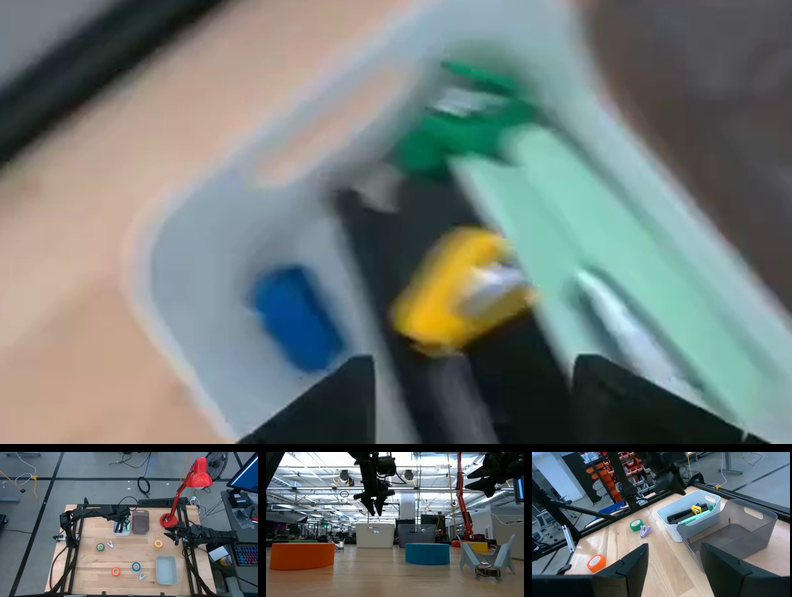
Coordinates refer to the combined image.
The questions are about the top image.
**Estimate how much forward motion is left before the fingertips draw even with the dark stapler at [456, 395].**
approximately 73 millimeters

